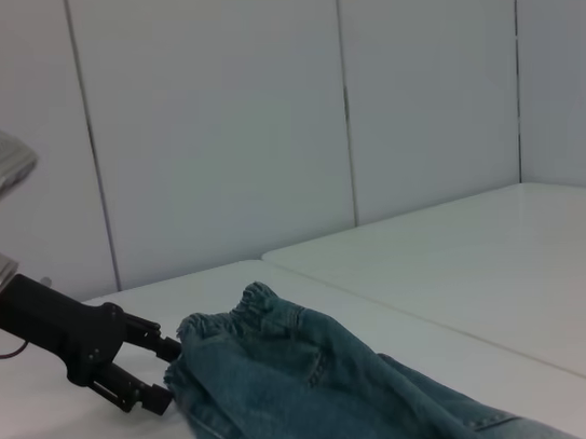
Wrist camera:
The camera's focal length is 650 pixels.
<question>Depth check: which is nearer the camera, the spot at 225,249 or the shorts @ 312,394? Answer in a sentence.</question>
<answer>The shorts @ 312,394 are closer.</answer>
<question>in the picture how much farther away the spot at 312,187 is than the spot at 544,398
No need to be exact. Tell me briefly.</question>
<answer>49 cm farther.</answer>
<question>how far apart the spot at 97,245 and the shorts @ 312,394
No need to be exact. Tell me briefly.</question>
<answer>Looks like 45 cm.</answer>
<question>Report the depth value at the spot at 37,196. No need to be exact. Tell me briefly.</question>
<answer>Maybe 78 cm.</answer>
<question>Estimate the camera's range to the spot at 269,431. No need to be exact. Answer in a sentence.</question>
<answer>It's roughly 45 cm from the lens.</answer>
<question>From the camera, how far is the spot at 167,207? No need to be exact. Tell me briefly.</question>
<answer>86 cm from the camera.</answer>
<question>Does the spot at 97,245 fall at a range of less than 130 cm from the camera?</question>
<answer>Yes</answer>
